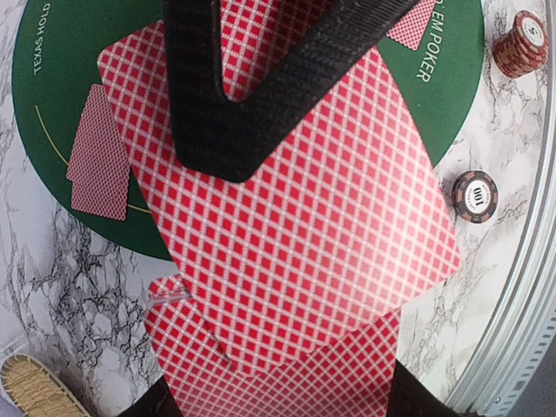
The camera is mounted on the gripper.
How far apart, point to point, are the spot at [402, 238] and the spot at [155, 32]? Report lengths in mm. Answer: 74 millimetres
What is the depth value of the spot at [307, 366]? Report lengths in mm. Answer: 64 millimetres
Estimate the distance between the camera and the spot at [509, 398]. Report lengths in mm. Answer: 240 millimetres
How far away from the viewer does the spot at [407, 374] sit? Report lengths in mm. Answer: 71 millimetres
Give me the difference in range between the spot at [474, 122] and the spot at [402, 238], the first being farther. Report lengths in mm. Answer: 136 millimetres
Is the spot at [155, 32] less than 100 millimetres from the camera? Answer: Yep
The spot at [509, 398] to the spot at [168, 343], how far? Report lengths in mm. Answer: 409 millimetres
